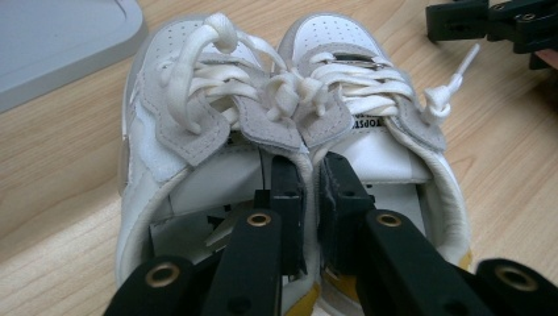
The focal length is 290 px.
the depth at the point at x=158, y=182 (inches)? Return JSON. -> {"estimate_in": 3.3}
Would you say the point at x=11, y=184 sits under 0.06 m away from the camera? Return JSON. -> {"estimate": false}
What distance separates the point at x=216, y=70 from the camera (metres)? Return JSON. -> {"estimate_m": 0.098}
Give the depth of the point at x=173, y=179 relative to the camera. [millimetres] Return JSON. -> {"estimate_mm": 84}
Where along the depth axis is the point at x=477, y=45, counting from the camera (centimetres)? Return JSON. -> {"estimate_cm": 22.2}
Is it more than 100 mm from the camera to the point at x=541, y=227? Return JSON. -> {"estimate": true}
